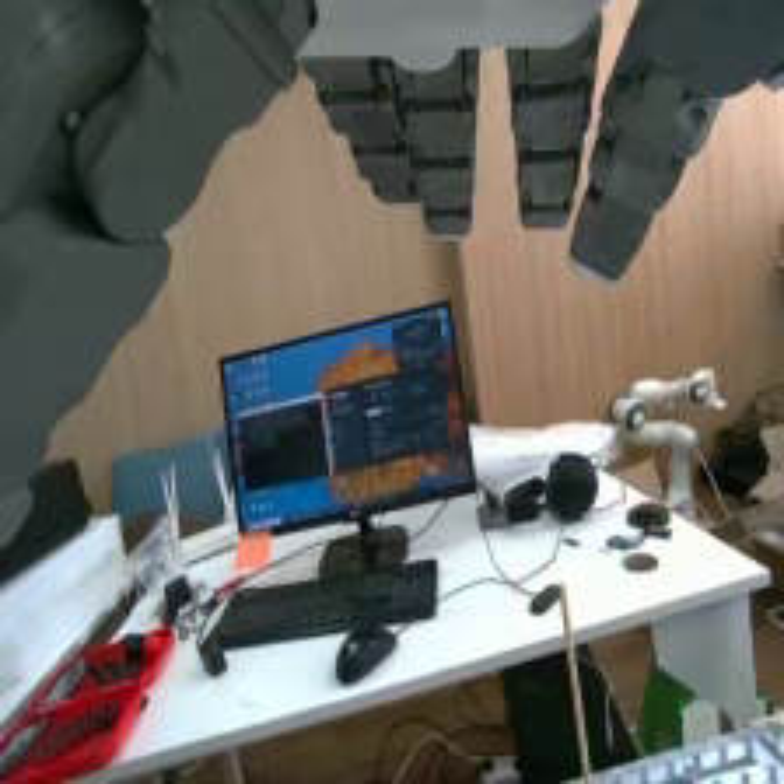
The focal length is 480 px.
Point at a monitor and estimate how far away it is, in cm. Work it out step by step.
Location: (358, 421)
Endpoints: (230, 438), (462, 403)
Apparent size = √((462 - 230)² + (438 - 403)²) = 235 px
Real size ≈ 53.2 cm
Depth = focal length · real size / apparent size = 480 · 53.2 / 235 = 108.7 cm
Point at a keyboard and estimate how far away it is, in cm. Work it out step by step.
Location: (411, 593)
Endpoints: (213, 624), (434, 588)
Apparent size = √((434 - 213)² + (624 - 588)²) = 224 px
Real size ≈ 44.1 cm
Depth = focal length · real size / apparent size = 480 · 44.1 / 224 = 94.5 cm
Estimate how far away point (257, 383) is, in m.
1.10
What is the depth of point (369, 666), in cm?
73.9
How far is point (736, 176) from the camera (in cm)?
280.4
